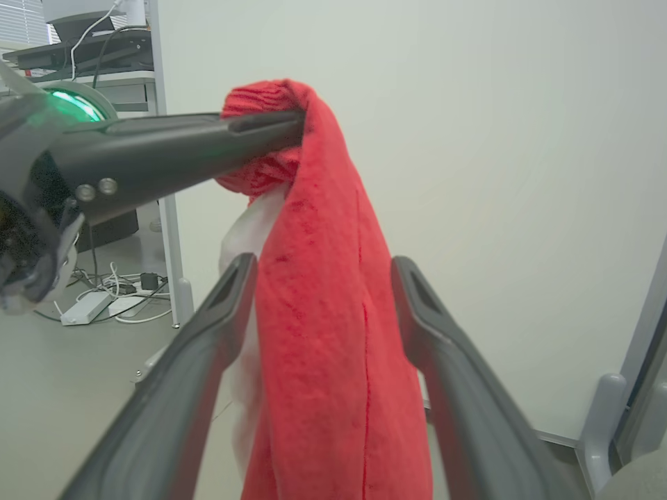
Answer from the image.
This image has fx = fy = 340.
whether point (x=638, y=189) is farther from the viewer than point (x=115, y=157) Answer: yep
Find the distance between point (x=183, y=278) and the camera. Tell me briefly. Answer: Point (x=183, y=278) sits about 90.1 centimeters away.
Please tell me the depth of point (x=500, y=57) as seen from the camera. Tell me briefly. Answer: It's 51.3 centimeters away.
